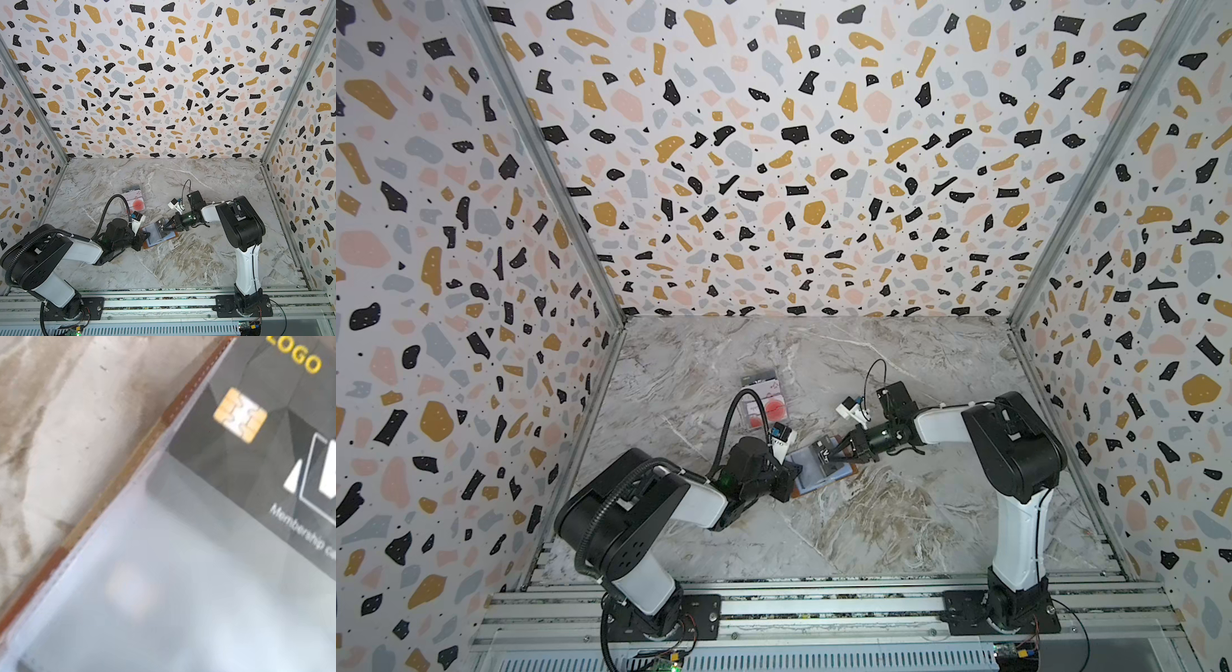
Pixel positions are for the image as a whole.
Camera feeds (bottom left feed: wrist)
What's the depth of point [294, 452] in this frame? Answer in millimeters. No need to be exact. Write numbers in words.

one hundred seven millimetres

Check whether the distance from the camera to the dark grey card seen at [238, 469] exceeds 56 millimetres. Answer yes or no.

yes

Where along the depth axis is point [218, 598], counting from the camera? Answer in millimeters. No need to be exact. Write numbers in words.

one hundred four millimetres

how far away is point [322, 653] from the camera in this shot
Answer in millimeters. No need to be exact. Write numbers in words.

one hundred three millimetres

Say the depth of point [331, 594]. Answer in millimeters. No need to be exact. Write numbers in words.

one hundred five millimetres

How far does the camera sit from point [308, 377]? Answer in millimeters. No need to be exact. Write numbers in words.

one hundred nine millimetres

Give me the direct distance from point [322, 653] to the dark grey card seen at [238, 469]. Answer in millimeters. No need to be exact. Write numbers in words.

forty-four millimetres

I'd like the distance from the camera to point [83, 588]. Answer in millimeters. No need to be exact. Write numbers in words.

one hundred two millimetres

